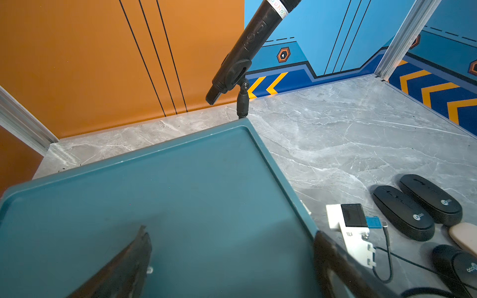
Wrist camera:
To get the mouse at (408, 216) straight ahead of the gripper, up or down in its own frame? Down.
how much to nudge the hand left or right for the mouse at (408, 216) Right 31.0cm.
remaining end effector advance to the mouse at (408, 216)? 14.8cm.
